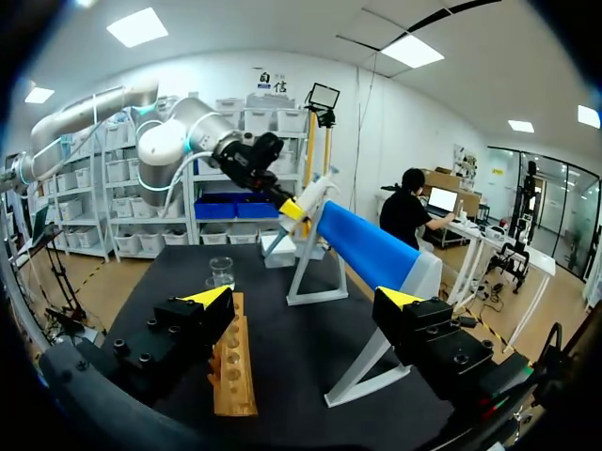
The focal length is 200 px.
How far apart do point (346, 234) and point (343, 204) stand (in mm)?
2477

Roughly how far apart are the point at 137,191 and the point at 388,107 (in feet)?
12.225

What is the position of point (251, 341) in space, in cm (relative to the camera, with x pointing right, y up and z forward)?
(-11.0, -25.3, 34.4)

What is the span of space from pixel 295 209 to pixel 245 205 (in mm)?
1558

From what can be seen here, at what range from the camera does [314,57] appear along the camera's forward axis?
201.5 centimetres

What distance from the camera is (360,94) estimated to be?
232.4 centimetres

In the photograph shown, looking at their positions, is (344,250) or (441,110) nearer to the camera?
(344,250)

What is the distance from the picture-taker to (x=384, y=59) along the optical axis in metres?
1.837

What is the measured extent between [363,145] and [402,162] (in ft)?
2.535

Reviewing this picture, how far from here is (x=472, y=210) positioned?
8.246ft

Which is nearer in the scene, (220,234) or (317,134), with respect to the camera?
(220,234)

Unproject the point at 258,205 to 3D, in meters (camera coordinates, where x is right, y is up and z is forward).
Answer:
(-0.440, 0.133, 1.833)

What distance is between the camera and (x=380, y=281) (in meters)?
0.212

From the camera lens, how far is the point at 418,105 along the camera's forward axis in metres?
2.592

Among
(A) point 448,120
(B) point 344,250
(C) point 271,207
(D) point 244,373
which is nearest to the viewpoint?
(D) point 244,373

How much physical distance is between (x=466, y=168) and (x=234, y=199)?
4630mm

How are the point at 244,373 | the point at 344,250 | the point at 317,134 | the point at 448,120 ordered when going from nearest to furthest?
the point at 244,373
the point at 344,250
the point at 317,134
the point at 448,120

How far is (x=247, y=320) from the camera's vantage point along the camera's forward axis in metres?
0.403

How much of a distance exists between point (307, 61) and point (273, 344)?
2877 mm

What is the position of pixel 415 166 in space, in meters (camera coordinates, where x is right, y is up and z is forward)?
(1.855, 0.886, 2.893)

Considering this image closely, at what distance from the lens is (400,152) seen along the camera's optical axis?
9.022ft

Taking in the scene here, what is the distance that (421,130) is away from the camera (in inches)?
107.86

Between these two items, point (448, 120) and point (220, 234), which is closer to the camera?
point (220, 234)
